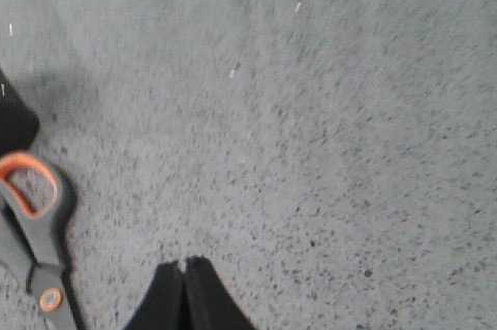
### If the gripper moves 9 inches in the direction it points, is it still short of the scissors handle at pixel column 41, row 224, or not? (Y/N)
N

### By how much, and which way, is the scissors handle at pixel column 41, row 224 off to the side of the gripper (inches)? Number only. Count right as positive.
-3.1

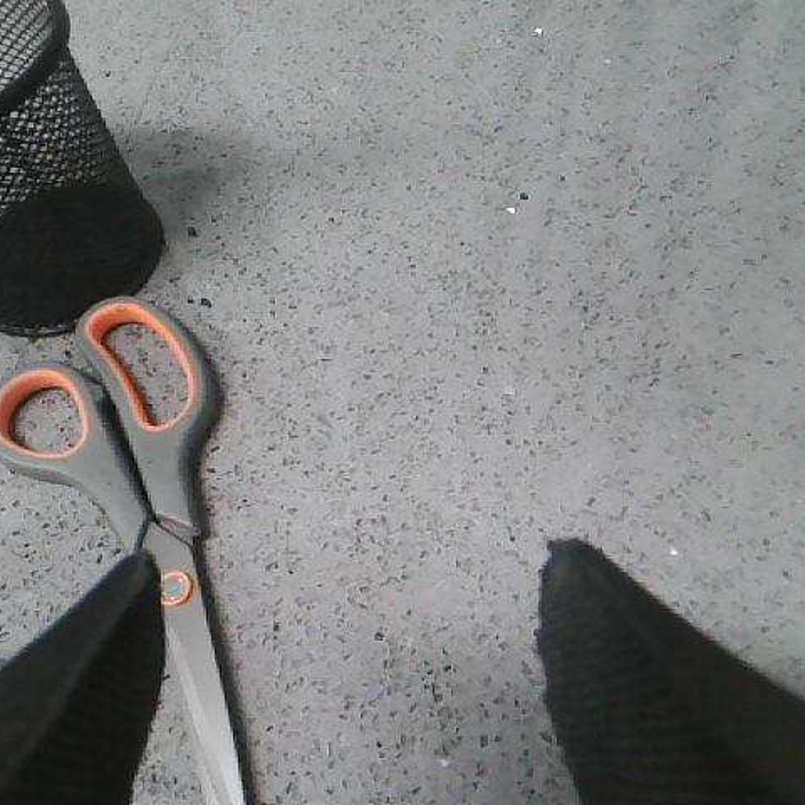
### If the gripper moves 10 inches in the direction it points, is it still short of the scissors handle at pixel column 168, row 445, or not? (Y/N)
N

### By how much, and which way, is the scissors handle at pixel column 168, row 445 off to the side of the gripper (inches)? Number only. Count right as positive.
-2.4

